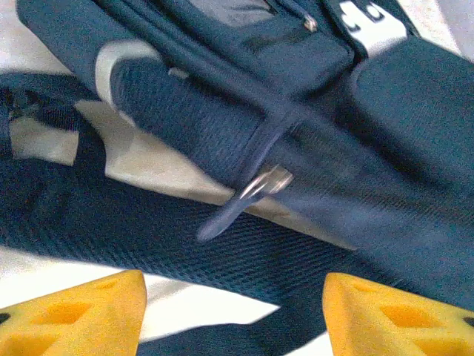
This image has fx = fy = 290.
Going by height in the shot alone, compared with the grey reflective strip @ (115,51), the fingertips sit lower.
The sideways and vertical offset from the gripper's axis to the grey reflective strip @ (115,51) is 6.1 cm to the left and 6.6 cm up.
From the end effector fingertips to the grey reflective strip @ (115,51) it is 12.8 cm.
